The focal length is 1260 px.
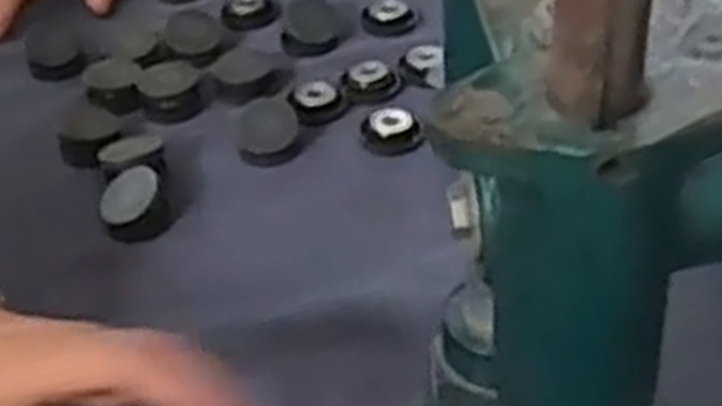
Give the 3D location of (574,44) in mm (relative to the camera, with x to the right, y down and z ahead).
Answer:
(48, -36, 286)

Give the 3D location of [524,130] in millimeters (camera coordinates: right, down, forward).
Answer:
(38, -17, 293)

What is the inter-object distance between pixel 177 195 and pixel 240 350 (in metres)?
0.109

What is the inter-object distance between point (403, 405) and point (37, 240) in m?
0.215

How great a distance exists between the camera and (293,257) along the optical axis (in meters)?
0.605

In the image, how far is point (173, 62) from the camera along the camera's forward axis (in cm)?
70.0

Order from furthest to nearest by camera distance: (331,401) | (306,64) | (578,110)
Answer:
(306,64) > (331,401) > (578,110)

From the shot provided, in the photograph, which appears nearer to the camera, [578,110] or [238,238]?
[578,110]

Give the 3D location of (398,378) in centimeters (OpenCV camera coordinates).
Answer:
(1.5, 7.3, 52.8)

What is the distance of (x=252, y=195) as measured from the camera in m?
0.637

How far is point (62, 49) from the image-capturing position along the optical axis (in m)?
0.731

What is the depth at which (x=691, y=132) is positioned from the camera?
11.66 inches

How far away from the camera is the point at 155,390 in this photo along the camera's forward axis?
1.385ft

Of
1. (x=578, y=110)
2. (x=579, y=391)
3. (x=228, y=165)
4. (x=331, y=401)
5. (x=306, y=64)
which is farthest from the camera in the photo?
(x=306, y=64)

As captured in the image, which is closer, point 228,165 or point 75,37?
point 228,165

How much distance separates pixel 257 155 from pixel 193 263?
7.8 cm

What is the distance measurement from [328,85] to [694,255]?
386mm

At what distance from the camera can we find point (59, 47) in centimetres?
73.2

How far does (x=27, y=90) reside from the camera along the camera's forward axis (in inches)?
28.77

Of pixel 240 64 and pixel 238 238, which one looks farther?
pixel 240 64

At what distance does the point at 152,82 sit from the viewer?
686mm

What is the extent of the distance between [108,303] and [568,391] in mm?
298

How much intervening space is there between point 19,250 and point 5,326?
15.5 centimetres
